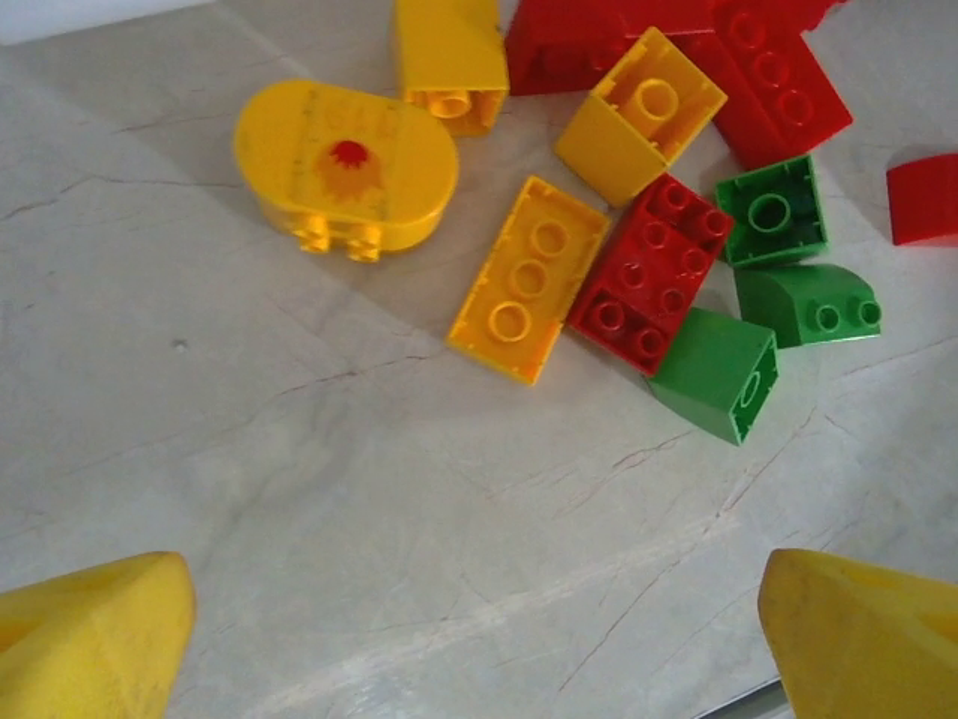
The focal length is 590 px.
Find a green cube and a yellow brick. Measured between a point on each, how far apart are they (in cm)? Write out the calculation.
Green cube: at (716, 375), depth ~ 18.7 cm
Yellow brick: at (520, 298), depth ~ 19.3 cm
Gap across the image ~ 6.7 cm
Depth gap = 19.3 - 18.7 = 0.6 cm
Distance = sqrt(gap across the image**2 + depth gap**2) = sqrt(6.7**2 + 0.6**2) = 6.7 cm
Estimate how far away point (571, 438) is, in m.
0.203
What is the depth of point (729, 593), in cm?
20.8
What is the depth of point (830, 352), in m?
0.224
